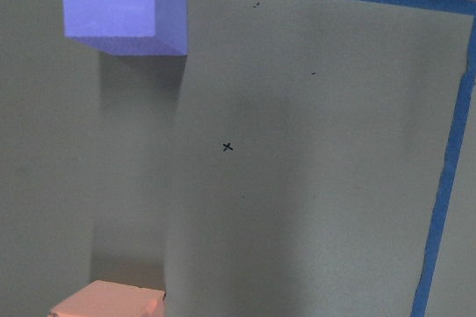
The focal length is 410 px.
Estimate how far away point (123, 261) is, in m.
0.331
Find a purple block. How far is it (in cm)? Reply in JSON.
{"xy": [121, 14], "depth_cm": 24.8}
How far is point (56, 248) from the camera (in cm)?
33.5
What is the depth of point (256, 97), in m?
0.305
